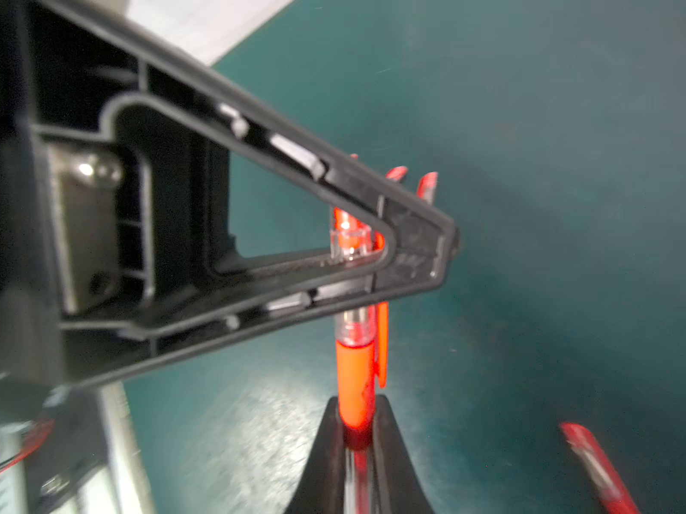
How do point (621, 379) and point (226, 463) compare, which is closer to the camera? point (621, 379)
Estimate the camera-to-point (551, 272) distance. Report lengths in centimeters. 21.1 centimeters
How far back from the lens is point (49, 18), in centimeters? 4.5 centimeters
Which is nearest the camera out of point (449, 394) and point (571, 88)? point (449, 394)
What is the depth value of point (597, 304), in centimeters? 19.6 centimeters
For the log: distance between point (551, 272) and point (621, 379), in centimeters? 7.3 centimeters
